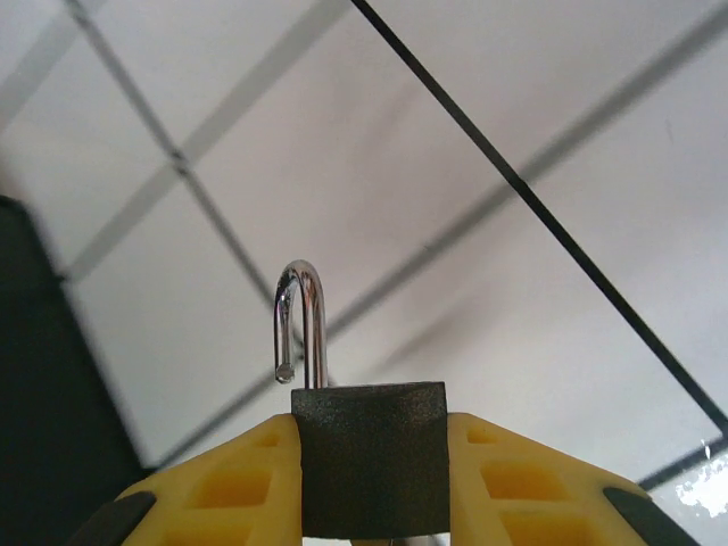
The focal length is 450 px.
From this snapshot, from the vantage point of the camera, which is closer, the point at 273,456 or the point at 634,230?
the point at 273,456

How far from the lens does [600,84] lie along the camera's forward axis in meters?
0.144

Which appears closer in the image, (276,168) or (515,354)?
(515,354)

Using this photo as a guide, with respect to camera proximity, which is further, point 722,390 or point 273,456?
point 722,390

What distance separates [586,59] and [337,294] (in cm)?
11.7

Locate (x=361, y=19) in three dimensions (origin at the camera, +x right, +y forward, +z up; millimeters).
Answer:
(-1, 170, 98)

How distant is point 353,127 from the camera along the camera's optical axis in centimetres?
17.1

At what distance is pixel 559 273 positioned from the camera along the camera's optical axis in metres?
0.148

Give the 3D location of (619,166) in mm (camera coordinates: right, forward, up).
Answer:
(82, 142, 35)

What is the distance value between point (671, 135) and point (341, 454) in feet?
0.448

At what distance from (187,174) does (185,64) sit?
4.9cm

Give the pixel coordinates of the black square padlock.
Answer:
[370, 484]

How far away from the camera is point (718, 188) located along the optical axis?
5.27 inches

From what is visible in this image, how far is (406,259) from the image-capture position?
0.539ft

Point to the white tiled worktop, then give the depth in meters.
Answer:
(455, 171), 0.159 meters

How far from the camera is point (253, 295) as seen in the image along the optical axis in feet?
0.606

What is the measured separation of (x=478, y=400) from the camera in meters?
0.156

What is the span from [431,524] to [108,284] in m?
0.190

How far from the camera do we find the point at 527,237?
0.151 metres
